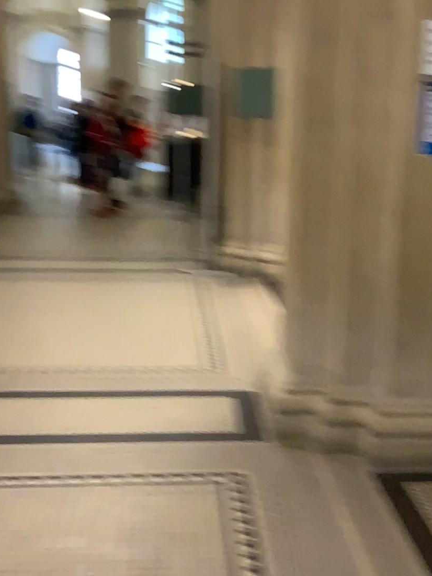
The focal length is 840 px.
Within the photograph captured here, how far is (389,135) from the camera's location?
3.42m

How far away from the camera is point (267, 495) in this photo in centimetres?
324

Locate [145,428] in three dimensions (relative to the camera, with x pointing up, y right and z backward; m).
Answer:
(-0.66, -0.33, -3.89)

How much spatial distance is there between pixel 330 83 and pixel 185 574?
6.80 ft

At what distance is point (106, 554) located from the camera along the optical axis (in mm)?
2780

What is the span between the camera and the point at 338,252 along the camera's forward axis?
366 cm

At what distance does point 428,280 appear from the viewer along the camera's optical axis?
137 inches

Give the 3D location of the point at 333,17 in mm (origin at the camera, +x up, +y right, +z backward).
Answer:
(1134, 495, -3494)

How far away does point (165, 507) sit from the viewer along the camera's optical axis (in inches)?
123

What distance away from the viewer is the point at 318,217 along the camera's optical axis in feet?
12.1

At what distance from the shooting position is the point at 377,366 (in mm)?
3598

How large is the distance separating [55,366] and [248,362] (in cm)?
110

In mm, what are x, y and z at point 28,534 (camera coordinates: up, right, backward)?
(-856, -650, -2905)

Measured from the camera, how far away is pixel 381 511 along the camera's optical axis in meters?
3.13
